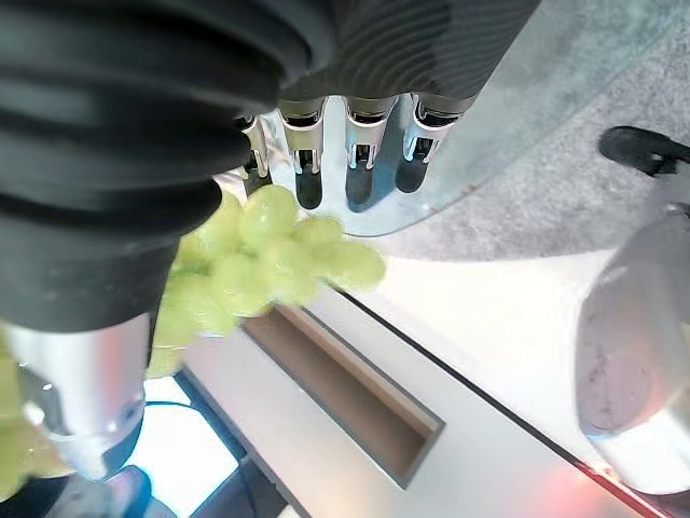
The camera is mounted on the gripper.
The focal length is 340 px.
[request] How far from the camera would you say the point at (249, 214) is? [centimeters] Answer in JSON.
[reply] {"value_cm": 13.3}
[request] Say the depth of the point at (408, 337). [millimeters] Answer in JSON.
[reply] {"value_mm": 1606}
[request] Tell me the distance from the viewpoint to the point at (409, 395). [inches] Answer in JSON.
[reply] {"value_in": 60.9}
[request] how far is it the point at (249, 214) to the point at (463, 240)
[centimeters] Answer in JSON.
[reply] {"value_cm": 103.0}
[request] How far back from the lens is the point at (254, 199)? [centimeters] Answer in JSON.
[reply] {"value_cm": 13.5}
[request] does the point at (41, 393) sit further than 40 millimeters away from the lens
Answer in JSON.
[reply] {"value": true}
